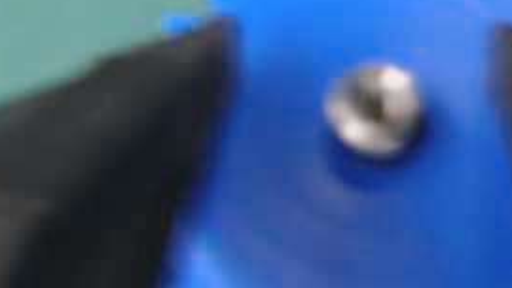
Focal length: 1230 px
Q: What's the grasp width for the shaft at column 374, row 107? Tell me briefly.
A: I'd say 1.3 cm.
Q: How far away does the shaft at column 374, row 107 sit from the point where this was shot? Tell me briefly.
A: Maybe 16.4 cm.
